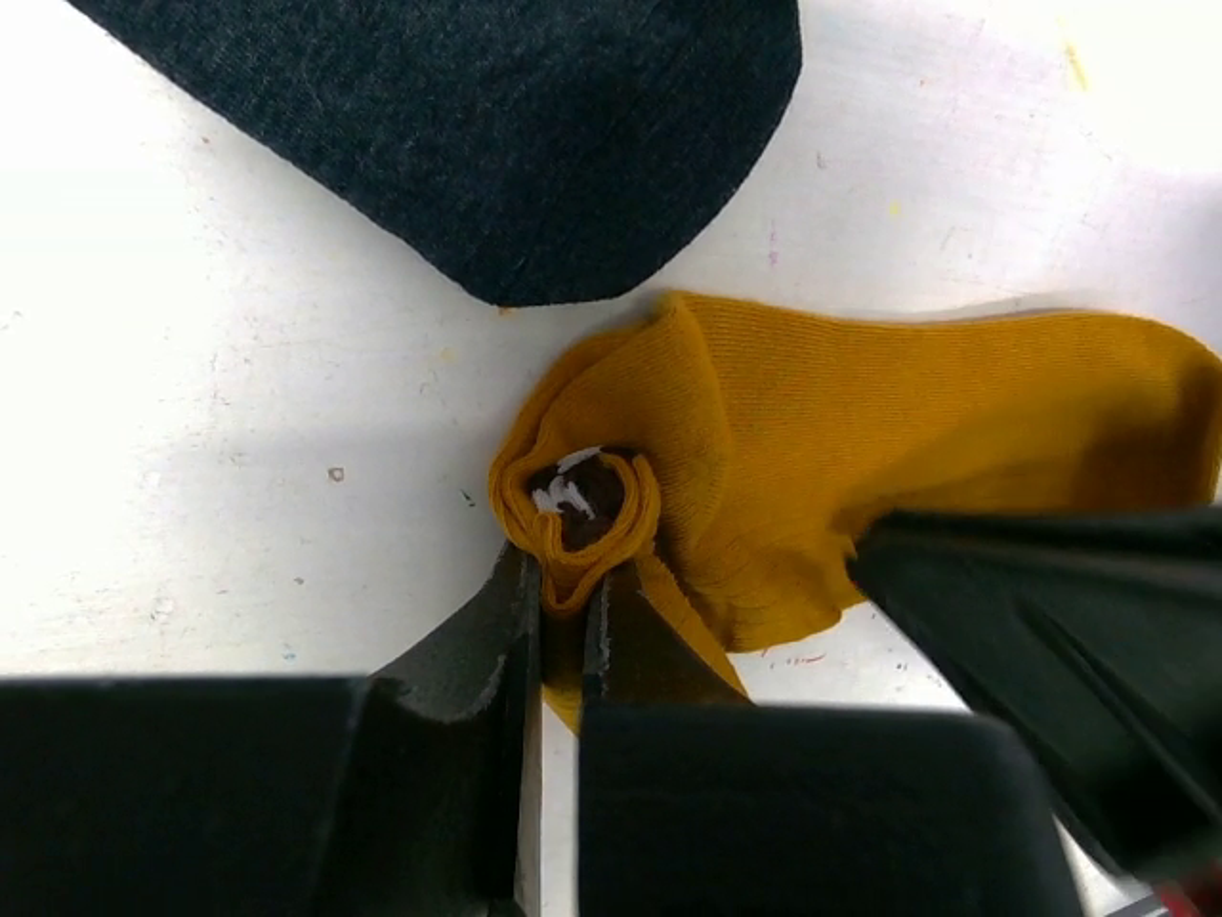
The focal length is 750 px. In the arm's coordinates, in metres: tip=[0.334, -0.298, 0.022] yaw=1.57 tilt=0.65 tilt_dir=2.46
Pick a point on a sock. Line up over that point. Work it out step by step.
Sock: pixel (545, 144)
Where the gripper would land: (556, 526)
Error right in the picture: about -0.005 m
Error up in the picture: about 0.075 m
Picture right, in the arm's axes = (cos(yaw), sin(yaw)) = (cos(1.57), sin(1.57)) = (0.001, 1.000)
Picture up, in the arm's axes = (-sin(yaw), cos(yaw)) = (-1.000, 0.001)
Move = error right * picture right + error up * picture up = -0.005 * (0.001, 1.000) + 0.075 * (-1.000, 0.001) = (-0.075, -0.005) m
Target = tip + move = (0.334, -0.298) + (-0.075, -0.005) = (0.259, -0.303) m
Length of the move = sqrt((-0.075)^2 + (-0.005)^2) = 0.075 m
Lined up to begin with (within 0.02 m)? 0.075 >= 0.02, so no
